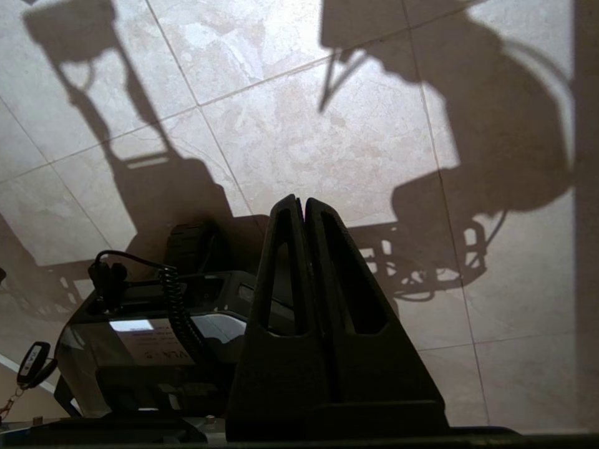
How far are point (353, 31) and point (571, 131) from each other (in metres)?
0.326

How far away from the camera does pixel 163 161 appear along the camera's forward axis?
652 millimetres

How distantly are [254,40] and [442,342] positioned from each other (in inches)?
26.38

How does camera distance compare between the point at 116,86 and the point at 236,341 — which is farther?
the point at 116,86

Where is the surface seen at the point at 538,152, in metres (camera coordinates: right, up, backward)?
(0.335, 0.102, -0.586)

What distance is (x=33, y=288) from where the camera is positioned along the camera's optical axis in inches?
34.19

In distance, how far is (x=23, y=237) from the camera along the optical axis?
2.569 ft

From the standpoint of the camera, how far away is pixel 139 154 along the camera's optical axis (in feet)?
2.127

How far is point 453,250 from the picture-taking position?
0.699 m

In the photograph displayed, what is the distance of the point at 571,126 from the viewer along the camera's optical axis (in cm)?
56.1

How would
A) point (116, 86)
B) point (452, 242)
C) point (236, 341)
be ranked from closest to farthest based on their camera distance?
1. point (236, 341)
2. point (116, 86)
3. point (452, 242)

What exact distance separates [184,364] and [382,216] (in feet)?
1.246

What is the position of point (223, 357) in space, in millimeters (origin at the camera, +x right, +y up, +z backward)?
(-98, -170, -509)

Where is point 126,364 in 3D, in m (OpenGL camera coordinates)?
(-0.247, -0.199, -0.557)

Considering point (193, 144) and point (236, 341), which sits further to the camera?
point (193, 144)

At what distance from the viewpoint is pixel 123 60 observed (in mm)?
562

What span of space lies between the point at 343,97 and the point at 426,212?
23.2cm

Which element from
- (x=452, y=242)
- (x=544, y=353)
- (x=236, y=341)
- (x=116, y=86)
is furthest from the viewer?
(x=544, y=353)

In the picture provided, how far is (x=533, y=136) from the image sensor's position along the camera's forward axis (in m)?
0.573

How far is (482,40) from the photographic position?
0.508m

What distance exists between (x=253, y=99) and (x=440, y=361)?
0.662 metres

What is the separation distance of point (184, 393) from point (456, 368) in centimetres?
58.5

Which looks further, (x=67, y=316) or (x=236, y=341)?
(x=67, y=316)
